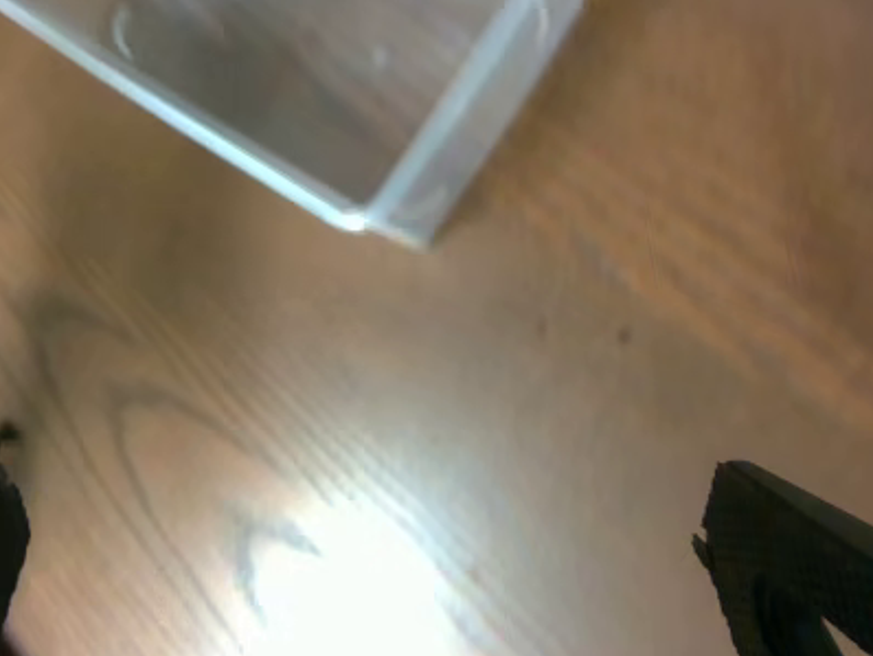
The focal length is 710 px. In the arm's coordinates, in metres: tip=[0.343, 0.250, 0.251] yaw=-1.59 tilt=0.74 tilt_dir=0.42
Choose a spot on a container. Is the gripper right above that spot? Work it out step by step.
Container: at (323, 9)
Where the gripper would land: (562, 454)
Offset right in the image ≈ -0.125 m
Offset up in the image ≈ 0.258 m
Image right, in the arm's axes = (cos(yaw), sin(yaw)) = (cos(-1.59), sin(-1.59)) = (-0.019, -1.000)
Image up, in the arm's axes = (-sin(yaw), cos(yaw)) = (1.000, -0.019)
Move = offset right * image right + offset up * image up = -0.125 * (-0.019, -1.000) + 0.258 * (1.000, -0.019) = (0.260, 0.120) m
Goal = tip + move = (0.343, 0.250) + (0.260, 0.120) = (0.603, 0.370) m
Distance to move = sqrt(0.260^2 + 0.120^2) = 0.286 m
Lined up (within 0.02 m)? 0.286 >= 0.02, so no
